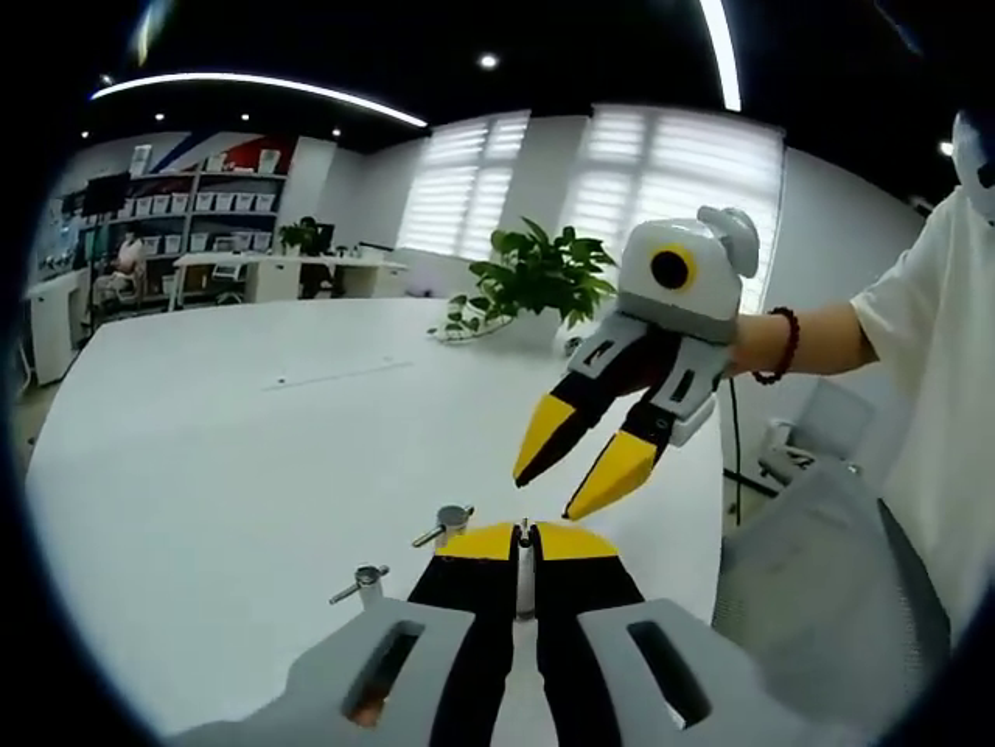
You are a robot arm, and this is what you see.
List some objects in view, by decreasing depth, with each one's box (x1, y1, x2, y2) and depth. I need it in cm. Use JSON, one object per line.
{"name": "white window blind", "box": [398, 112, 529, 258], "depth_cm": 333.8}
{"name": "white window blind", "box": [564, 107, 784, 313], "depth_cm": 213.6}
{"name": "white desk", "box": [169, 252, 407, 311], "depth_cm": 212.5}
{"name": "green potted plant", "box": [429, 218, 616, 345], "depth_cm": 82.0}

